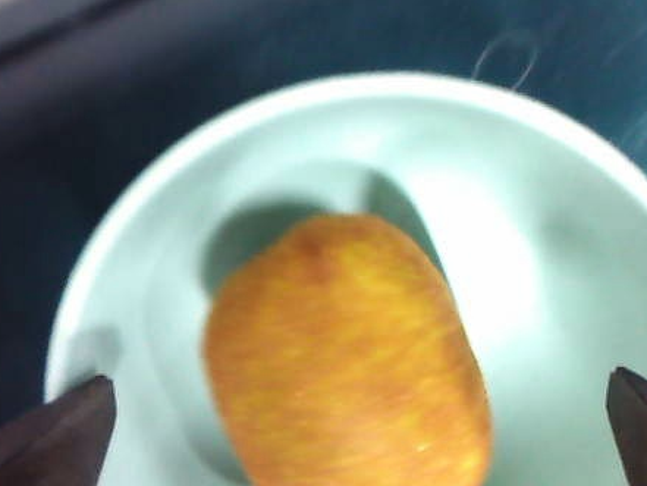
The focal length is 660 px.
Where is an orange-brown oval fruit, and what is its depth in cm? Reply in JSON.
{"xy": [345, 376], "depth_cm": 13.1}
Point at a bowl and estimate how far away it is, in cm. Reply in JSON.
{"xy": [580, 279], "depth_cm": 16.8}
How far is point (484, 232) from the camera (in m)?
0.17
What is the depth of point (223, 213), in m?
0.17
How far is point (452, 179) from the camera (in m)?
0.17
